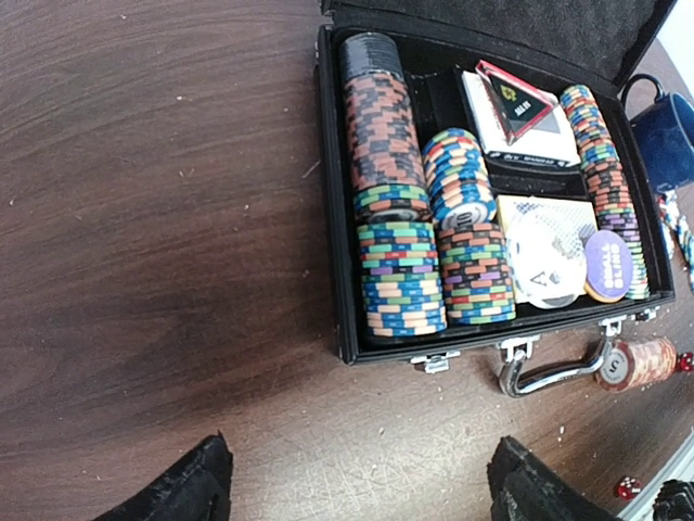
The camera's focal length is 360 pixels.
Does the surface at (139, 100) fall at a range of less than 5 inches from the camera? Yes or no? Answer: no
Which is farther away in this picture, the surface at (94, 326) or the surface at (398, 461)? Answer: The surface at (398, 461) is more distant.
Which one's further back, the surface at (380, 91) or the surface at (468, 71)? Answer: the surface at (468, 71)
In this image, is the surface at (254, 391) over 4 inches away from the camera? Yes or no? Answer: yes
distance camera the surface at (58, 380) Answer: 5.8 inches from the camera.
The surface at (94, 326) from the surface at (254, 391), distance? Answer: Best guess: 3.7 inches.
